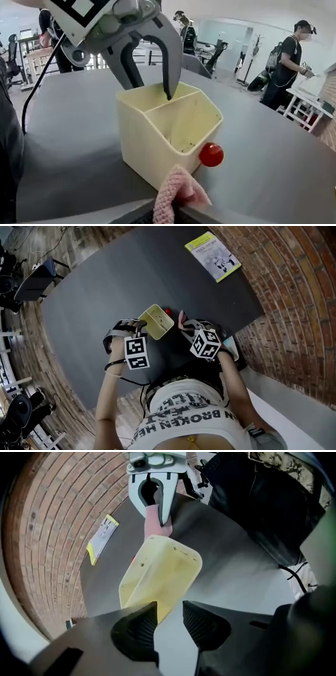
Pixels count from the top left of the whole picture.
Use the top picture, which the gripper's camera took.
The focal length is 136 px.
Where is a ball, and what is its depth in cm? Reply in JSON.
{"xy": [211, 154], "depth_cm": 16.5}
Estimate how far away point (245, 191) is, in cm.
18.5
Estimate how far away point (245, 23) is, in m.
3.531
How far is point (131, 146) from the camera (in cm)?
16.9
